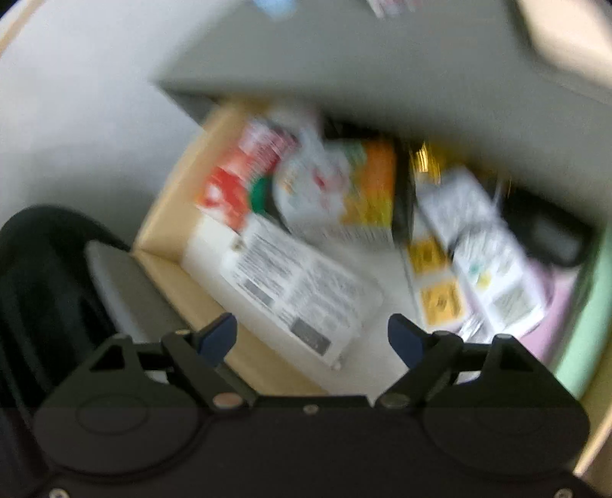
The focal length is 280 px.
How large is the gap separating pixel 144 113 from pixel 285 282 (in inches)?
14.07

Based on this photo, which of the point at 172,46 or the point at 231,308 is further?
the point at 172,46

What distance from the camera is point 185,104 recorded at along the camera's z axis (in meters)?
0.259

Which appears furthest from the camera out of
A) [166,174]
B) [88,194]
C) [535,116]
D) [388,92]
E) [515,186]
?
[166,174]

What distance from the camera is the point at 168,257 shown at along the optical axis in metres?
0.308

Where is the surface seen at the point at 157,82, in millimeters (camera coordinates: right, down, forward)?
(-147, -166, 207)

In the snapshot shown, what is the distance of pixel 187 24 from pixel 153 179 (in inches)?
10.71

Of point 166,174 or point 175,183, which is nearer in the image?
point 175,183

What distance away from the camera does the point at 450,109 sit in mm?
91

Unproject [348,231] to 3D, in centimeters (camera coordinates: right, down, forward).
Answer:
(2.9, -1.8, 21.6)

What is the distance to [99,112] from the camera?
11.37 inches

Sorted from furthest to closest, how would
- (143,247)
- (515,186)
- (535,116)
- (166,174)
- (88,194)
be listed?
(166,174) → (88,194) → (143,247) → (515,186) → (535,116)

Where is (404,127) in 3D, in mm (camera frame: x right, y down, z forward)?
(43, -58, 116)

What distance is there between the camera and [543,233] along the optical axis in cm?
15.6

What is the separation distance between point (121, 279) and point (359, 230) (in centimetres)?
19.9

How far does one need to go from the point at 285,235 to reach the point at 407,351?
0.169 meters

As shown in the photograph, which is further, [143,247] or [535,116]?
[143,247]

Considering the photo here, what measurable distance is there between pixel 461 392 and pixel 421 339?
40mm

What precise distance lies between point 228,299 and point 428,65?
0.243 m

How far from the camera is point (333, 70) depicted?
11.8 centimetres

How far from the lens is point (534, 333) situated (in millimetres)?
163

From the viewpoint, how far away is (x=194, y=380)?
6.2 cm

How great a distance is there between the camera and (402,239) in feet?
0.684
